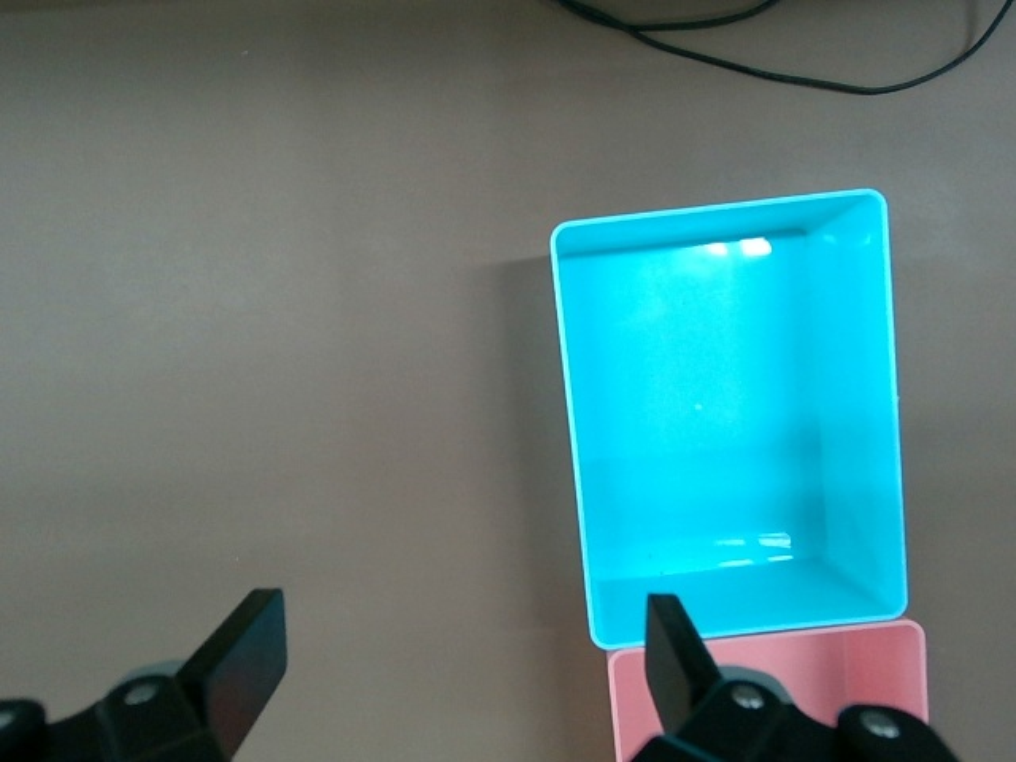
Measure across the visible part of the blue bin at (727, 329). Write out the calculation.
Real size ≈ 24.6 cm
Edge pixels: (571, 436), (895, 402)
Apparent size = √((895 − 571)² + (436 − 402)²) = 326 px
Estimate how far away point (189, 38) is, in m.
0.523
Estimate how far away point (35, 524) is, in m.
0.561
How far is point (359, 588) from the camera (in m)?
0.564
